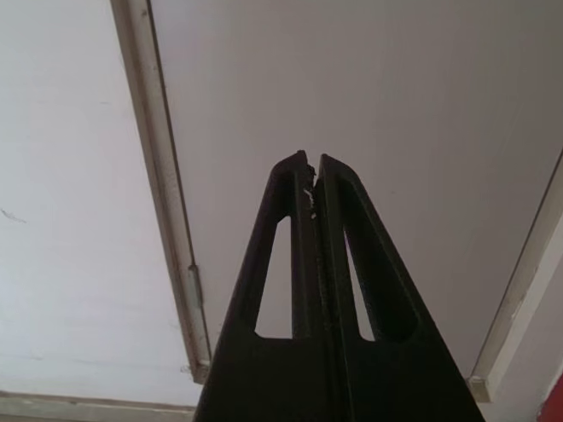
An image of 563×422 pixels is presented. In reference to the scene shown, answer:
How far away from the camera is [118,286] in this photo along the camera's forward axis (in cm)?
91.3

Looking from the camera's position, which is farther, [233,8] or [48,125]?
[48,125]

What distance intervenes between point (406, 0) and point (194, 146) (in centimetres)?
32.4

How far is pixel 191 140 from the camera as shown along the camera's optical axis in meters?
0.74

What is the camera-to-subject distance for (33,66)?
638 millimetres

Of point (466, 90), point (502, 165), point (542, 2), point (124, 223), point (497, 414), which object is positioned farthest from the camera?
point (497, 414)

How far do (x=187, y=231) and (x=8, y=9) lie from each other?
0.40 m

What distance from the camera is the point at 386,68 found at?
644mm

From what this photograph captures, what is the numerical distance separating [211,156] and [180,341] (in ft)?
1.35

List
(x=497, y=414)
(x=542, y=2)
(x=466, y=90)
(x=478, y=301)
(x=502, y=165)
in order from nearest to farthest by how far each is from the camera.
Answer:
(x=542, y=2)
(x=466, y=90)
(x=502, y=165)
(x=478, y=301)
(x=497, y=414)

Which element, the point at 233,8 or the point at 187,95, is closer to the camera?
the point at 233,8

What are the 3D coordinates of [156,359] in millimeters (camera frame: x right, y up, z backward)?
(-238, -280, -1054)

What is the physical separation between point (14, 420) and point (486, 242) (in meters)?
1.07

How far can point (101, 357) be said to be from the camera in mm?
1067

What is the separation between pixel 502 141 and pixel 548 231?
17.9 cm

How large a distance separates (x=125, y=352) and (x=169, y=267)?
27.3 centimetres

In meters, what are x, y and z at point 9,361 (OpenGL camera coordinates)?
(-0.547, -0.301, -1.105)

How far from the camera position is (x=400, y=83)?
2.155 ft

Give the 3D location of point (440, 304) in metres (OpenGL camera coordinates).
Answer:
(0.260, -0.153, -0.929)

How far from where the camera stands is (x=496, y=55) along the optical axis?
626 mm

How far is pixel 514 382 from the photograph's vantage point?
1.01 meters

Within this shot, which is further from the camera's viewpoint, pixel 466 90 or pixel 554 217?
pixel 554 217

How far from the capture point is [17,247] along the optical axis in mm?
862
